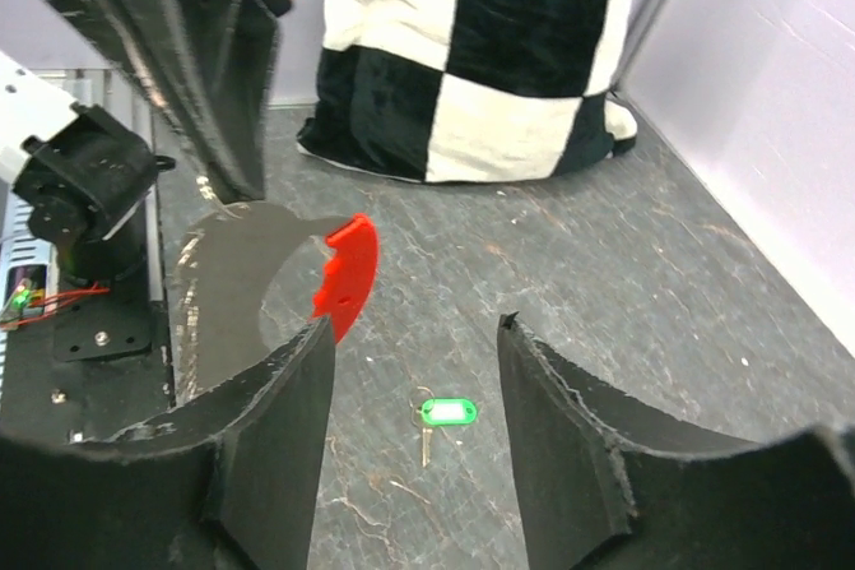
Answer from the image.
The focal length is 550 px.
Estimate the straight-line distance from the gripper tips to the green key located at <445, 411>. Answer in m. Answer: 0.336m
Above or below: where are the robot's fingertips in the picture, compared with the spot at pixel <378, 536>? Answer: above
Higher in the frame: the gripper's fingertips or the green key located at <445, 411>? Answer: the gripper's fingertips
